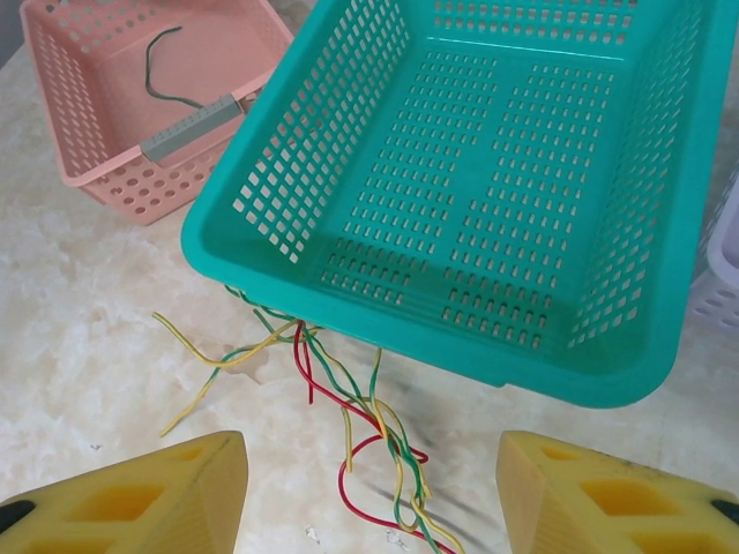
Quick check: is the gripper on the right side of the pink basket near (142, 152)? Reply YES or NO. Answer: YES
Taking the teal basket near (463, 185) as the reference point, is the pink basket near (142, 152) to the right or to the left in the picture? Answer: left
